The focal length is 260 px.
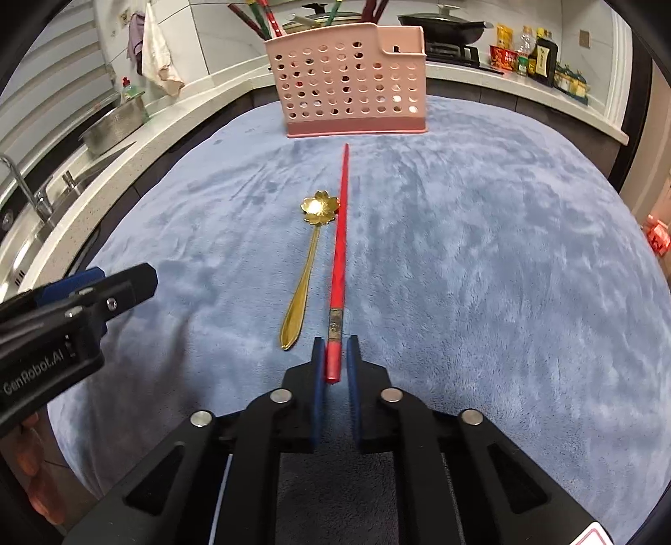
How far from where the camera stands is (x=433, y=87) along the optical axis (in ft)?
1.750

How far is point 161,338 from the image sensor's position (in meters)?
0.142

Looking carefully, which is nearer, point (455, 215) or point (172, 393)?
point (172, 393)

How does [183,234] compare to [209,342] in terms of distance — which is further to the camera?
[183,234]

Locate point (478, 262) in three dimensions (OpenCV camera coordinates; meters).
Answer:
(0.090, -0.012, 0.147)

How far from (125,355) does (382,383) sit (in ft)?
0.582

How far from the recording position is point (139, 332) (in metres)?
0.147

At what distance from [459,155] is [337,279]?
19.2 cm

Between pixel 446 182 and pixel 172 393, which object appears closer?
pixel 172 393

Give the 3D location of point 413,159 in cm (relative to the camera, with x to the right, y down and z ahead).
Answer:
(7.4, -11.9, 22.4)

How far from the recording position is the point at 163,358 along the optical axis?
0.437 ft

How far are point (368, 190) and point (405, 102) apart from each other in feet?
0.493

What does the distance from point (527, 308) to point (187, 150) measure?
60.6 cm

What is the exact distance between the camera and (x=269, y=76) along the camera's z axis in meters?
0.565

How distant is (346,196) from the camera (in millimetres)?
199

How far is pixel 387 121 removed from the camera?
0.265 meters

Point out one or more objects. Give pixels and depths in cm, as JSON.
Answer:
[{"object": "holder", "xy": [348, 79], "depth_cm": 23.2}, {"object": "chopstick", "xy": [339, 234], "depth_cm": 17.2}, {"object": "cloth", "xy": [482, 252], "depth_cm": 15.2}]

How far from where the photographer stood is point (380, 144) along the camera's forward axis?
0.253 m
